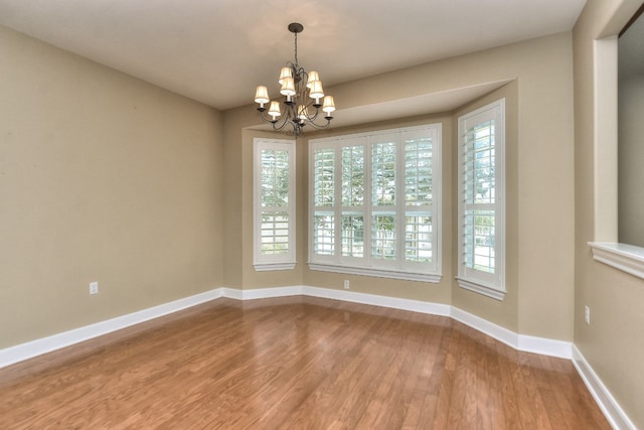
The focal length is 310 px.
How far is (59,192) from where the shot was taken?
9.29 ft

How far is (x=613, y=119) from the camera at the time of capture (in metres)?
2.10

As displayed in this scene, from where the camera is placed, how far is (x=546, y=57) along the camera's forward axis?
262 centimetres

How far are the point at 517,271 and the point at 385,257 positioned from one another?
1.53 metres

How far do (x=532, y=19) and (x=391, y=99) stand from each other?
1291 mm

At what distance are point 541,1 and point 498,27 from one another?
343 mm

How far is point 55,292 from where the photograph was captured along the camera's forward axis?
2799 millimetres

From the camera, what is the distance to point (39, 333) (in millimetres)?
2695

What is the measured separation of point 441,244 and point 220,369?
2659mm

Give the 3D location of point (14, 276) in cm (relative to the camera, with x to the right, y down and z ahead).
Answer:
(-254, 51, 255)

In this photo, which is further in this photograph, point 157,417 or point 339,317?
point 339,317

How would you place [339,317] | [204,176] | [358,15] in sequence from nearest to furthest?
[358,15], [339,317], [204,176]

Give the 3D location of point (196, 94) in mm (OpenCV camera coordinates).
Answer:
(-1597, -1540, 3932)

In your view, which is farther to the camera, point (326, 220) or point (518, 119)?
point (326, 220)

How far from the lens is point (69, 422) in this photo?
1813 mm

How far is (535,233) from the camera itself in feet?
8.76

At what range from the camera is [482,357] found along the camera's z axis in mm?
2580

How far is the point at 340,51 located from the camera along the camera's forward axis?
2891 millimetres

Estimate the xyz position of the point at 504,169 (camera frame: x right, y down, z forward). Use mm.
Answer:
(1693, -420, 2857)

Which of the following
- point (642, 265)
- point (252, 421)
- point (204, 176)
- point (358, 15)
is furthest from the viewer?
point (204, 176)

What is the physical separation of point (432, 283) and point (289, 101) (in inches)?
105

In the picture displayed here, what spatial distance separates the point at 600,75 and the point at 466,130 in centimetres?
125

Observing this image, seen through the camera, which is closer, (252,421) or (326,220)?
(252,421)
